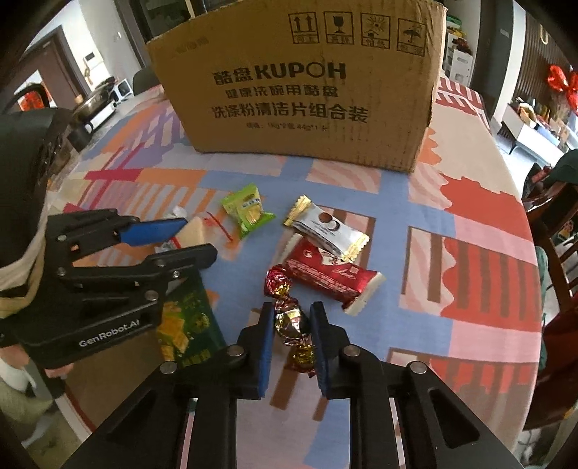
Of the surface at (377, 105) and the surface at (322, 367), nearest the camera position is the surface at (322, 367).
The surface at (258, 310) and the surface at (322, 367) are 2.7 in apart.
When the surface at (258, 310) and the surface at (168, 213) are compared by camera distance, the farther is the surface at (168, 213).
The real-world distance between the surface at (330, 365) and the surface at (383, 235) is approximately 4.0 in.
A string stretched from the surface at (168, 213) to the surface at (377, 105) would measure 7.8 in.
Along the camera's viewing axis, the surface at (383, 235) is 5.7 in out.
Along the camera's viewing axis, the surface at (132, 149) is 11.3 in out.
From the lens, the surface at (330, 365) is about 2.9 in away.
